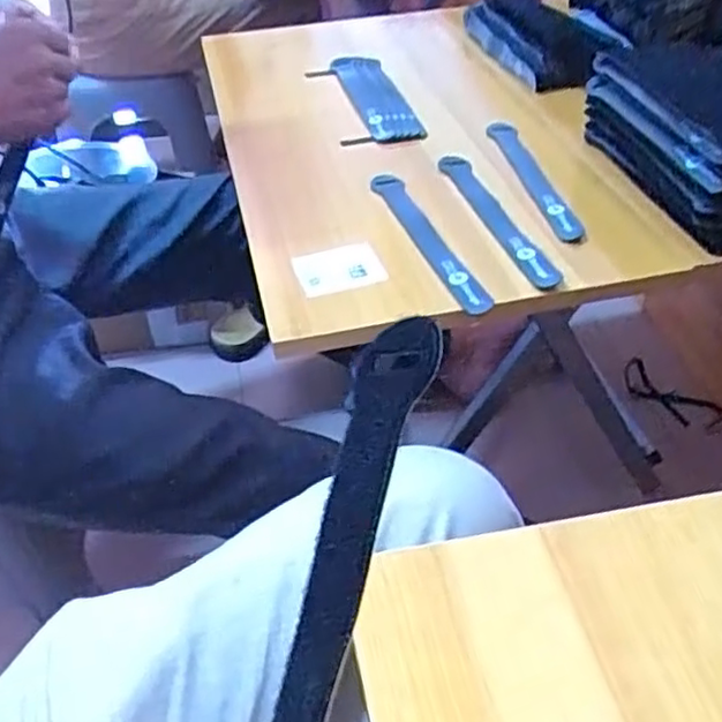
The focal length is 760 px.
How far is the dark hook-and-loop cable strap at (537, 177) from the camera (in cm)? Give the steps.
Edges: (494, 122), (577, 242)
Actual size ≈ 12.2 cm
Apparent size = √((577 − 494)² + (242 − 122)²) = 146 px
Depth = focal length × actual size ÷ apparent size = 760 × 12.2 ÷ 146 = 63.5 cm
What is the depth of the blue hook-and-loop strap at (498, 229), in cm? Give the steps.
Edges: (444, 156), (555, 289)
Actual size ≈ 13.4 cm
Apparent size = √((555 − 444)² + (289 − 156)²) = 173 px
Depth = focal length × actual size ÷ apparent size = 760 × 13.4 ÷ 173 = 58.9 cm
